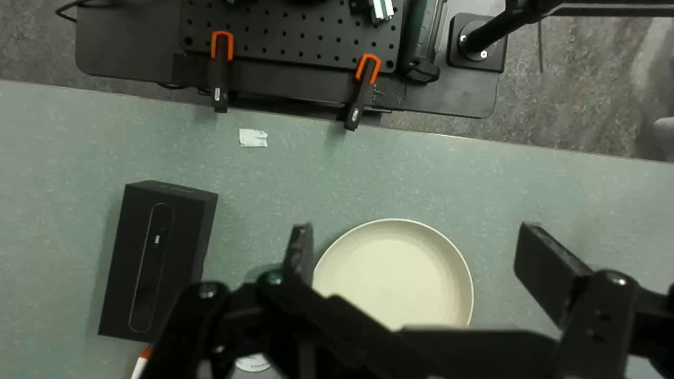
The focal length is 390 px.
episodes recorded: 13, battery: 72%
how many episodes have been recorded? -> 13 episodes
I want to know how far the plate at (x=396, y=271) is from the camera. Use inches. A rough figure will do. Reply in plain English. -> Roughly 24 in from the viewpoint.
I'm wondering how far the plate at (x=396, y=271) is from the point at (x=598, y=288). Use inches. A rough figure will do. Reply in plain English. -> ~20 in
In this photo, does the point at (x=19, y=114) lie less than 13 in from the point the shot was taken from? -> No.
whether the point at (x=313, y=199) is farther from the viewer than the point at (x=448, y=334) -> Yes.
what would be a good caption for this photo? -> a black robot gripper hovers over a gray-green table with a cream plate and a black box on it.
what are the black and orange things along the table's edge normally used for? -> they're clamps, used to hold things firmly in place.
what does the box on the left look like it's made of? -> cardboard
